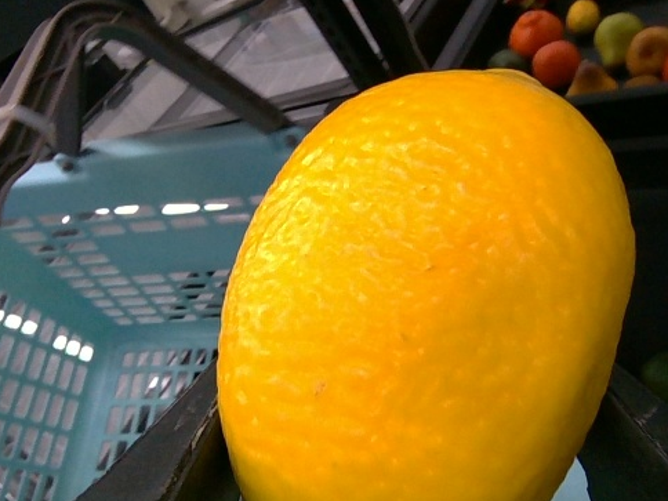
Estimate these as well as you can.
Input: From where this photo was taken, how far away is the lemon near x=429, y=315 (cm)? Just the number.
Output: 6.4
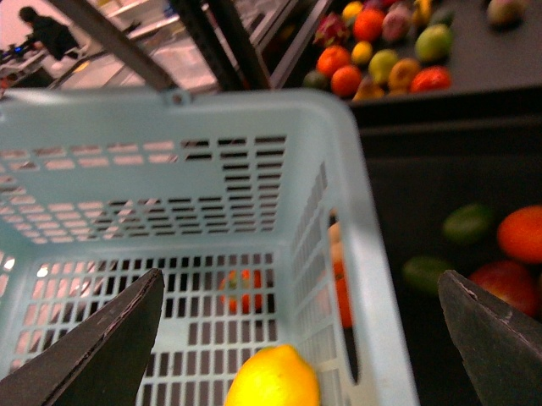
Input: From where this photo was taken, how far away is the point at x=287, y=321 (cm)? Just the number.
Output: 35.8
